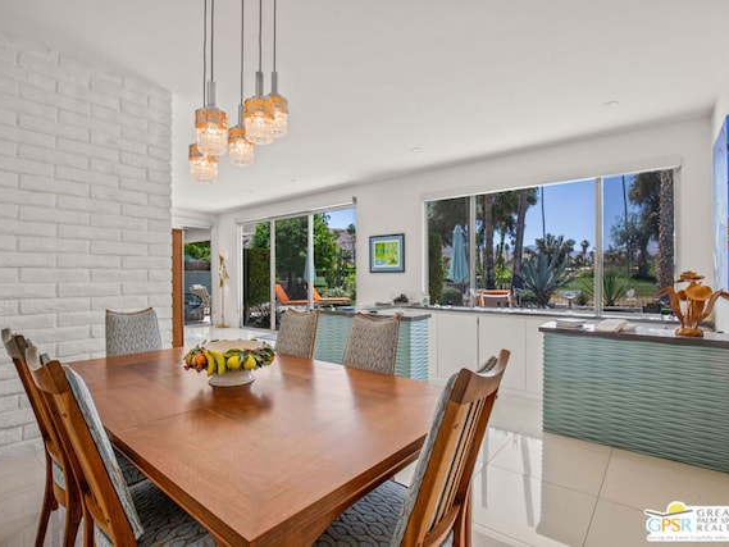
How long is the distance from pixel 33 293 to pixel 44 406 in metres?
1.70

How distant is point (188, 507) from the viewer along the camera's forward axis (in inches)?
36.0

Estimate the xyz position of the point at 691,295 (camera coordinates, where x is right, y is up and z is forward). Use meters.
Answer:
(2.17, -0.14, 2.73)

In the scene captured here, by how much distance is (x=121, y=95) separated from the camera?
294 cm

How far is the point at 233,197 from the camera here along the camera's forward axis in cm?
723

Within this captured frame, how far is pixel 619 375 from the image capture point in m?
2.92

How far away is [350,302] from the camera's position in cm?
668

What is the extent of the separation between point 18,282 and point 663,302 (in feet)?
17.5

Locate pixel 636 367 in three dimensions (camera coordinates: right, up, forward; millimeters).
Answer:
(1899, -654, 2866)

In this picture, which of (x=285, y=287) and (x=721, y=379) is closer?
(x=721, y=379)

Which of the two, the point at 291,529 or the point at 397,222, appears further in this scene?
the point at 397,222

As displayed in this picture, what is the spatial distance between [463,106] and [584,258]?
2178mm

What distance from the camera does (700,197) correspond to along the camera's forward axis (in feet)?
11.9

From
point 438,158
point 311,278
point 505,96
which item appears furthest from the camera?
point 311,278

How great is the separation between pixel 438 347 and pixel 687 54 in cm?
335

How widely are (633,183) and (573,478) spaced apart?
9.89 ft

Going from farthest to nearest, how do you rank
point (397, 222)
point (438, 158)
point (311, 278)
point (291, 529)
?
point (311, 278), point (397, 222), point (438, 158), point (291, 529)

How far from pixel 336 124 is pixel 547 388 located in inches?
117

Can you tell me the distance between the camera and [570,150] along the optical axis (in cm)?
431

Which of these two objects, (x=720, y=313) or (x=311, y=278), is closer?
(x=720, y=313)

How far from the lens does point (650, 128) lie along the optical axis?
386 centimetres

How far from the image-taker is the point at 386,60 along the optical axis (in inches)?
107

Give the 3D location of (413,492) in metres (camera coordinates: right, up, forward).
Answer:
(0.11, -0.51, 0.93)
